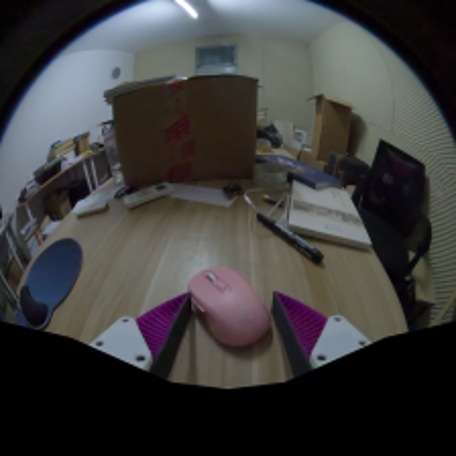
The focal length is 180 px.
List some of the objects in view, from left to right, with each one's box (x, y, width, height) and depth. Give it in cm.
1. brown cardboard box: [112, 75, 147, 112], 41.5 cm
2. white power strip: [124, 183, 49, 25], 42.4 cm
3. white paper sheet: [169, 183, 67, 25], 46.1 cm
4. pink computer mouse: [187, 267, 84, 79], 15.2 cm
5. black pen: [256, 214, 68, 49], 25.0 cm
6. black pen: [263, 195, 20, 13], 39.1 cm
7. dark blue book: [287, 165, 55, 24], 47.9 cm
8. white book: [289, 181, 84, 67], 32.9 cm
9. brown cardboard box: [309, 94, 43, 69], 140.9 cm

